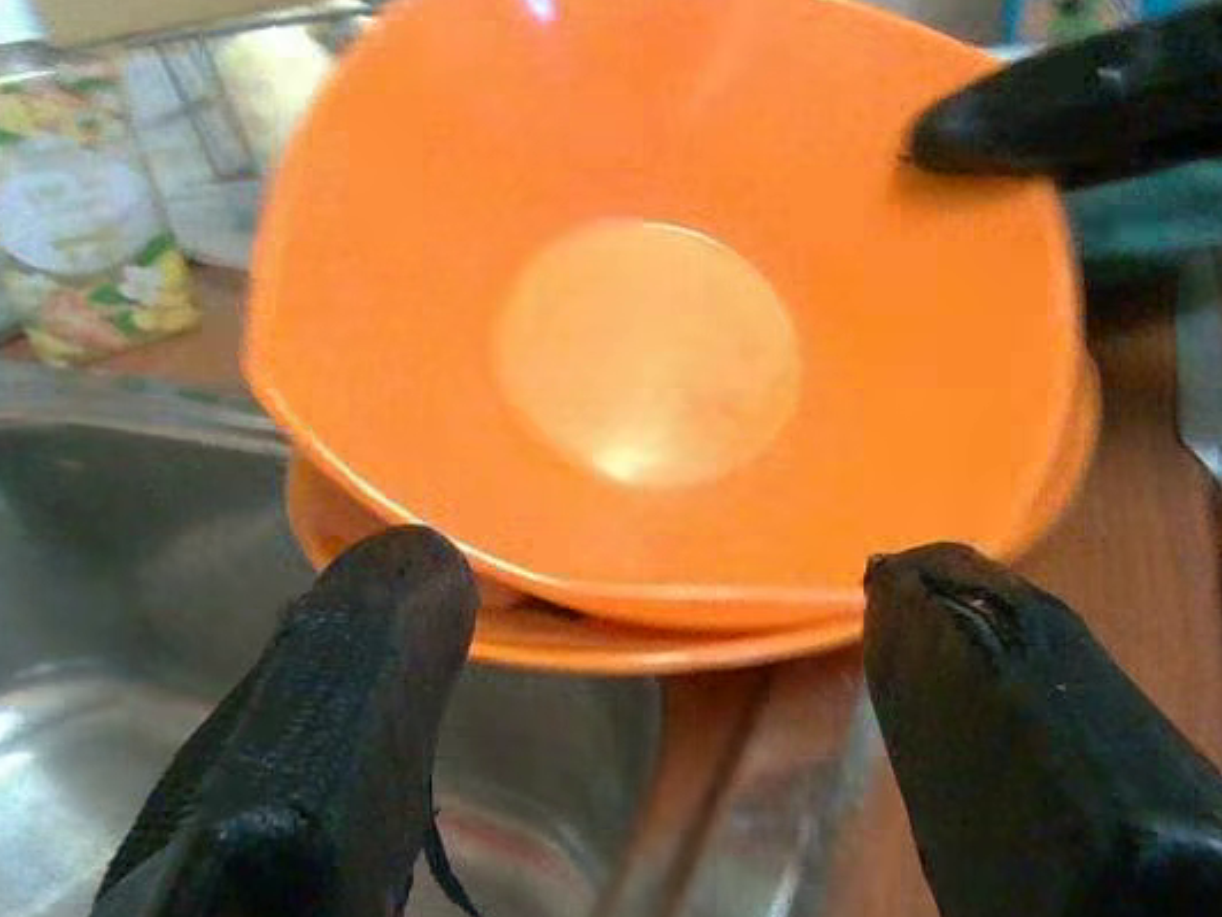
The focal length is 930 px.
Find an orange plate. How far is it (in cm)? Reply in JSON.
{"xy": [619, 302], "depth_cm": 26.7}
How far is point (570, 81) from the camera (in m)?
0.263
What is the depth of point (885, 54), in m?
0.249
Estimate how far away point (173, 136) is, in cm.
55.7
